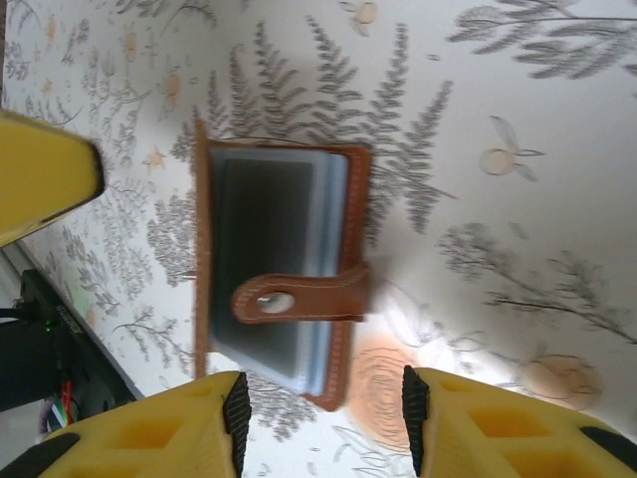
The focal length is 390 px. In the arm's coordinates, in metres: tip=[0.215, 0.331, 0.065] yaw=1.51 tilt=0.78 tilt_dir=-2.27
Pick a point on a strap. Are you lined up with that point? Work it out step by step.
Strap: at (300, 297)
Where the gripper would land if lowered straight down: (420, 339)
Offset right in the image ~ -0.021 m
Offset up in the image ~ 0.018 m
Image right, in the arm's axes = (cos(yaw), sin(yaw)) = (cos(1.51), sin(1.51)) = (0.061, 0.998)
Image up, in the arm's axes = (-sin(yaw), cos(yaw)) = (-0.998, 0.061)
Move = offset right * image right + offset up * image up = -0.021 * (0.061, 0.998) + 0.018 * (-0.998, 0.061) = (-0.019, -0.020) m
Goal = tip + move = (0.215, 0.331) + (-0.019, -0.020) = (0.196, 0.311) m
Length of the move = sqrt((-0.019)**2 + (-0.020)**2) = 0.028 m
Lined up (within 0.02 m)? 0.028 >= 0.02, so no
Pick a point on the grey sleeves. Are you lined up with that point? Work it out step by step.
Grey sleeves: at (264, 263)
Where the gripper would land if lowered straight down: (420, 339)
Offset right in the image ~ -0.063 m
Offset up in the image ~ 0.025 m
Image right, in the arm's axes = (cos(yaw), sin(yaw)) = (cos(1.51), sin(1.51)) = (0.061, 0.998)
Image up, in the arm's axes = (-sin(yaw), cos(yaw)) = (-0.998, 0.061)
Move = offset right * image right + offset up * image up = -0.063 * (0.061, 0.998) + 0.025 * (-0.998, 0.061) = (-0.029, -0.061) m
Goal = tip + move = (0.215, 0.331) + (-0.029, -0.061) = (0.186, 0.270) m
Length of the move = sqrt((-0.029)**2 + (-0.061)**2) = 0.068 m
Lined up (within 0.02 m)? 0.068 >= 0.02, so no
